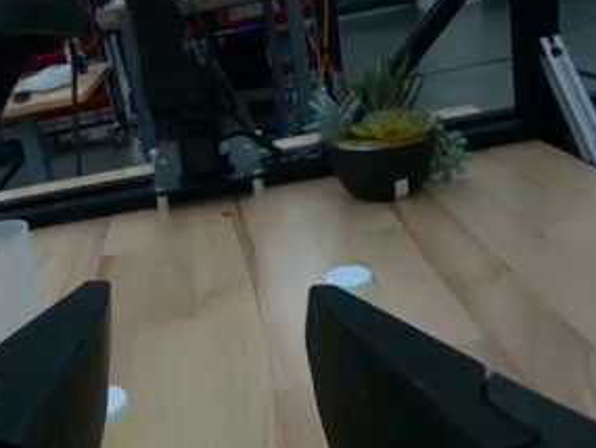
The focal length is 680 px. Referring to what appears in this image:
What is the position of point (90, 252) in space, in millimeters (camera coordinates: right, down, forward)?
(-210, 29, 662)

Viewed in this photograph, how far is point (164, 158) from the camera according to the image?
0.834 metres

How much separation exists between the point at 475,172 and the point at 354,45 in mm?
3770

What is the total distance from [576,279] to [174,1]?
16.50 inches

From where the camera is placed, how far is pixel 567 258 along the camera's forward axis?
0.543m

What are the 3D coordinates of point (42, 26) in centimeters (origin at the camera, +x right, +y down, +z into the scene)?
(-10.8, -8.4, 27.1)

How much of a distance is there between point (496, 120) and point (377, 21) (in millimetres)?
4044

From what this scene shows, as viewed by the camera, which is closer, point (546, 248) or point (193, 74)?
point (546, 248)

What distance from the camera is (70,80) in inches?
97.53

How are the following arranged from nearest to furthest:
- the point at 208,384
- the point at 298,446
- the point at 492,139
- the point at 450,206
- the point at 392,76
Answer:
the point at 298,446
the point at 208,384
the point at 450,206
the point at 392,76
the point at 492,139

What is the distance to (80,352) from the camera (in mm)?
78

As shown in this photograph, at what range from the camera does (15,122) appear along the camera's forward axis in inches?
88.92

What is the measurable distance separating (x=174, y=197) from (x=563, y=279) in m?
0.406

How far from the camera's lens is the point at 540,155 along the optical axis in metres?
0.756

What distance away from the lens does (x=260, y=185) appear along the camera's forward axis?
30.05 inches

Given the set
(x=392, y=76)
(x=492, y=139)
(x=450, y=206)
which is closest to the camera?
(x=450, y=206)

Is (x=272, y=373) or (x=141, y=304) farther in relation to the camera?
(x=141, y=304)

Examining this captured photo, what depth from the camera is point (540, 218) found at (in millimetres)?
612

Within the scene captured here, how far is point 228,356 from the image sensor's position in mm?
460

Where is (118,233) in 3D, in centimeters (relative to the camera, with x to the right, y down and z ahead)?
(-19.1, 1.0, 69.8)

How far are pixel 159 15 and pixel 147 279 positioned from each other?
255 millimetres

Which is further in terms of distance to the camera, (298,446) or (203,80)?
(203,80)

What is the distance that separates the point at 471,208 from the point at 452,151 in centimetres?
7.6
